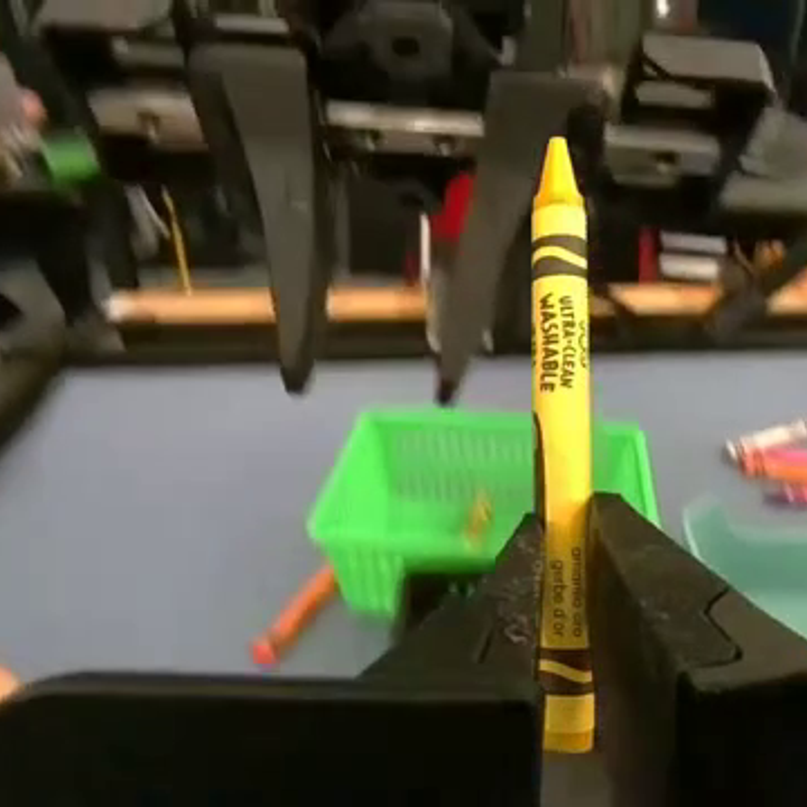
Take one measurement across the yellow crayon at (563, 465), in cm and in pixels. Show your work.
Real size ≈ 9.1 cm
Endpoints: (558, 137), (568, 751)
Size in pixels = √((568 − 558)² + (751 − 137)²) = 614 px
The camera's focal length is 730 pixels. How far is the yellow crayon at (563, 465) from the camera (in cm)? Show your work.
Depth = focal length × real size / size in pixels = 730 × 9.1 / 614 = 10.8 cm
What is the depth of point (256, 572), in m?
0.371
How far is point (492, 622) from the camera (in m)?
0.068
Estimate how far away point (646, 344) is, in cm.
57.3
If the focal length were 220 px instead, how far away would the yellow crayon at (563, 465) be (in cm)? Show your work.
Depth = focal length × real size / size in pixels = 220 × 9.1 / 614 = 3.3 cm
